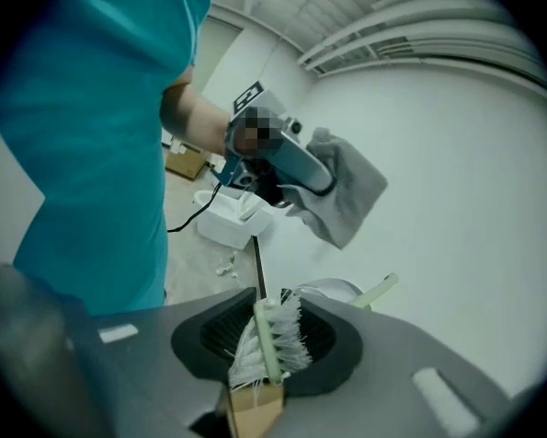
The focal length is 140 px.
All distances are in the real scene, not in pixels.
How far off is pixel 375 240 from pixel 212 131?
32.01 inches

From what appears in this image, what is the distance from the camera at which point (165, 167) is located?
1656mm

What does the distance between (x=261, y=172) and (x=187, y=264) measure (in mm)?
1235

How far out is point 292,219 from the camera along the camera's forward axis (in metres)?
1.27

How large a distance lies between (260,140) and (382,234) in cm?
76.7

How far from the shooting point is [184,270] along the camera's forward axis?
3.282 ft

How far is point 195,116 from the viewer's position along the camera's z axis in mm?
188

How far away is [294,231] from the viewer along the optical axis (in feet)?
3.91

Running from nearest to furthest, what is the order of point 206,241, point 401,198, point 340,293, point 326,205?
point 326,205, point 340,293, point 401,198, point 206,241

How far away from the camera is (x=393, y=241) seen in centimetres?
54.9

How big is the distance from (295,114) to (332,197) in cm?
270.6

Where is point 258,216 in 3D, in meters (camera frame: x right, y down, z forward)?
(-0.133, -0.021, 1.237)

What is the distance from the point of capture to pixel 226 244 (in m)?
1.44

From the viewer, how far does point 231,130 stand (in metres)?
0.15

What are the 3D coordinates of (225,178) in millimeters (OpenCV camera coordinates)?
(-67, -58, 185)

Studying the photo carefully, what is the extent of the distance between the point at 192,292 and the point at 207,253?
1.327 ft

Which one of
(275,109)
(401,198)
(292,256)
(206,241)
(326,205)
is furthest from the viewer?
(206,241)

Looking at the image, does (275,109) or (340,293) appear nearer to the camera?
(275,109)

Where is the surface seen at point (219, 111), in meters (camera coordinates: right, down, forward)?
(-0.092, -0.183, 0.193)

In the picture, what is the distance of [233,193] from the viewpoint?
2040mm

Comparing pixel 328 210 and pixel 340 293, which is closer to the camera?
pixel 328 210

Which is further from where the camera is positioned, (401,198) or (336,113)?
(336,113)

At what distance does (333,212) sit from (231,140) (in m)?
0.14
